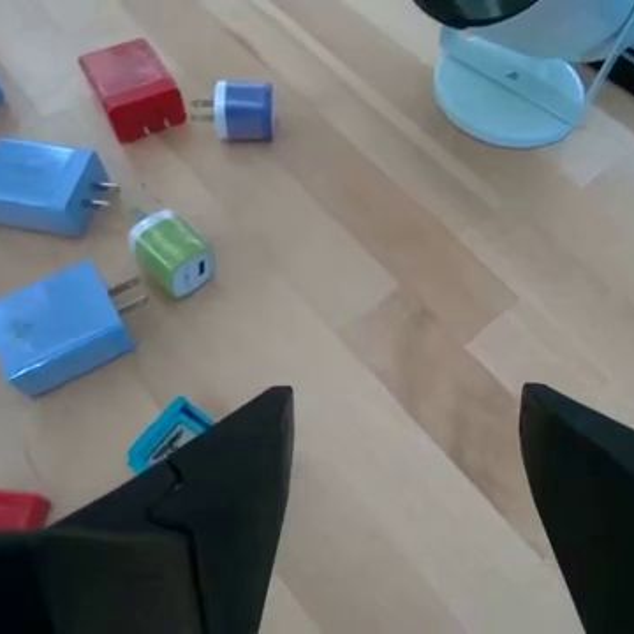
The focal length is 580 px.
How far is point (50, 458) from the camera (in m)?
0.262
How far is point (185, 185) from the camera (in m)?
0.345
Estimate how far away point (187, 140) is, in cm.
36.4
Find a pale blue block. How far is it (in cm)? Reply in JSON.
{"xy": [34, 191], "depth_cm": 30.4}
